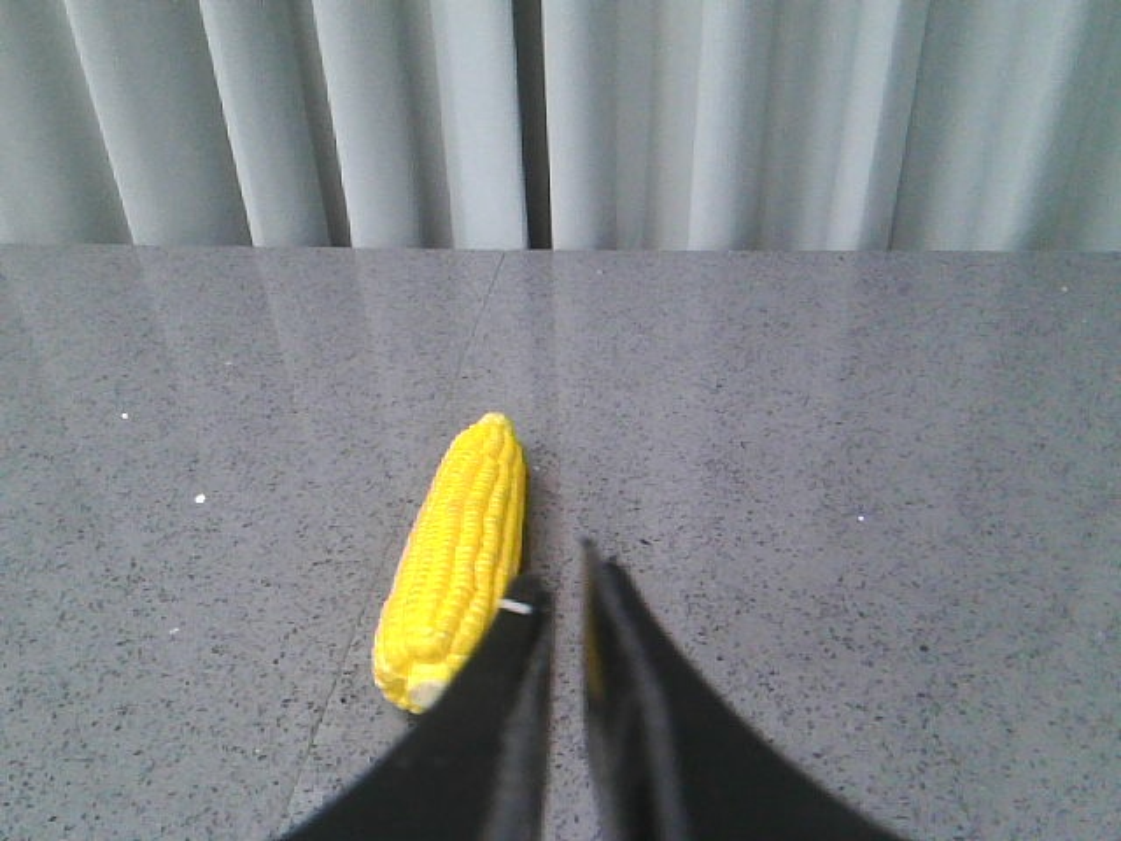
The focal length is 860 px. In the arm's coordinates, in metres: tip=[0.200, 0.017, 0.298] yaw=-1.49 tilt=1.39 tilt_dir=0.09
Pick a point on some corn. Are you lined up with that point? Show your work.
Corn: pixel (461, 559)
Spot straight below the gripper: below the picture
Error right in the picture ~ -0.051 m
Error up in the picture ~ 0.171 m
Picture right, in the arm's axes = (cos(yaw), sin(yaw)) = (cos(-1.49), sin(-1.49)) = (0.081, -0.997)
Picture up, in the arm's axes = (-sin(yaw), cos(yaw)) = (0.997, 0.081)
Move = error right * picture right + error up * picture up = -0.051 * (0.081, -0.997) + 0.171 * (0.997, 0.081) = (0.166, 0.065) m
New position = tip + move = (0.200, 0.017) + (0.166, 0.065) = (0.366, 0.082) m
Distance to move = sqrt(0.166**2 + 0.065**2) = 0.178 m
Lined up (within 0.02 m)? 0.178 >= 0.02, so no
